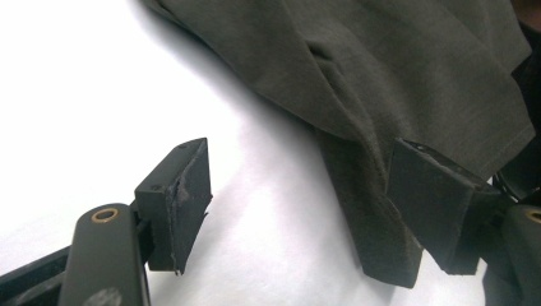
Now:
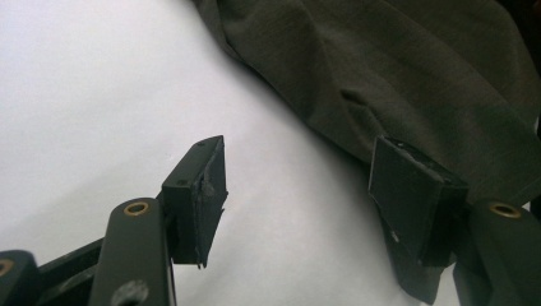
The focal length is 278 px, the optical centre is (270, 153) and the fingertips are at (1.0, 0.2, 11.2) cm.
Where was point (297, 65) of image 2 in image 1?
[242, 17]
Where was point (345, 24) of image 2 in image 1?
out of view
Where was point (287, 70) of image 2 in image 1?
[229, 23]
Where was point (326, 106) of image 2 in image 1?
[282, 66]
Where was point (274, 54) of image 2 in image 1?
[213, 2]
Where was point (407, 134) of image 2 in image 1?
[376, 95]
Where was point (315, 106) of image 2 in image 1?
[266, 67]
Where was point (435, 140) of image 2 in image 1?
[404, 101]
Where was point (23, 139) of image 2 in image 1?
out of view
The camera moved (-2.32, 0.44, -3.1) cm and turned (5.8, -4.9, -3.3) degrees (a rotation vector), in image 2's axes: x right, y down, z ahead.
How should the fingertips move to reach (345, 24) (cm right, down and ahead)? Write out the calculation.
Same point in image 1: out of view, so can't triangulate
Depth ≈ 23.0 cm
Right of the camera = (x − centre x) × depth ÷ focal length = (345 − 270) × 23.0 ÷ 278 = 6.2 cm
Down from the camera = (y − centre y) × depth ÷ focal length = (24 − 153) × 23.0 ÷ 278 = -10.7 cm
Offset = (right, down, depth) − fingertips = (6.2, -10.7, 23.0) − (1.0, 0.2, 11.2) = (5.2, -10.9, 11.8) cm
Is that point where the fingertips would close? no
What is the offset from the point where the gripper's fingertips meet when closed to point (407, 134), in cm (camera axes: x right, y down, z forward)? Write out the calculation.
Same point in image 1: (376, 95)
Lens distortion: small
With the camera's turn undone = (376, 95) rotated by (-5.8, 4.9, 3.3) degrees = (405, 129)
Parallax in y = 129 − 134 = -5 px, too small to triangulate
Depth ≈ 19.4 cm
Right of the camera = (x − centre x) × depth ÷ focal length = (407 − 270) × 19.4 ÷ 278 = 9.6 cm
Down from the camera = (y − centre y) × depth ÷ focal length = (134 − 153) × 19.4 ÷ 278 = -1.3 cm
Offset = (right, down, depth) − fingertips = (9.6, -1.3, 19.4) − (1.0, 0.2, 11.2) = (8.6, -1.5, 8.2) cm
Is that point where the fingertips would close? no
